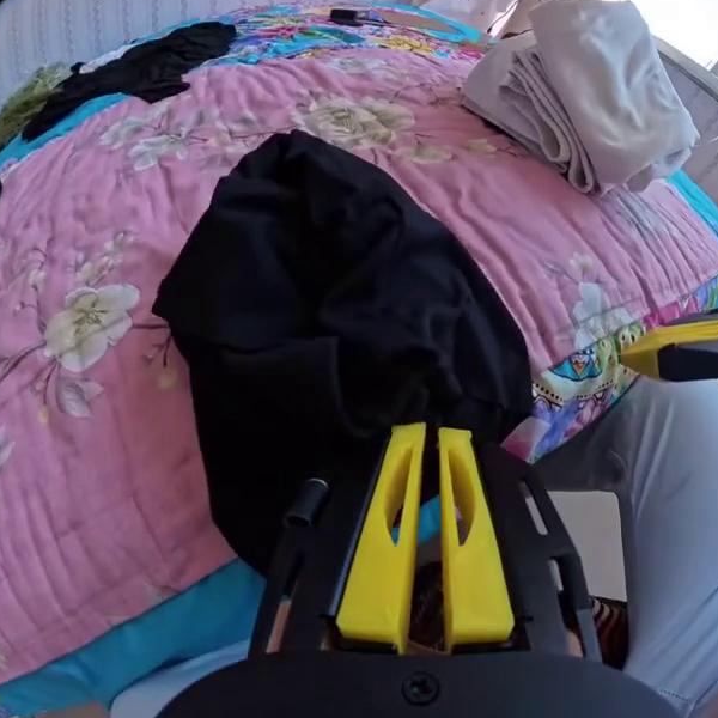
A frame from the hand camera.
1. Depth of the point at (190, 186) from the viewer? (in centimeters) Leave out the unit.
38.2
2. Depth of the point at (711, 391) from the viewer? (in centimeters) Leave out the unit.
27.8
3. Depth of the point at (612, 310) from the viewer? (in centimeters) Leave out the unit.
34.8
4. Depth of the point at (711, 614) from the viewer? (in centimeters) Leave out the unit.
12.0
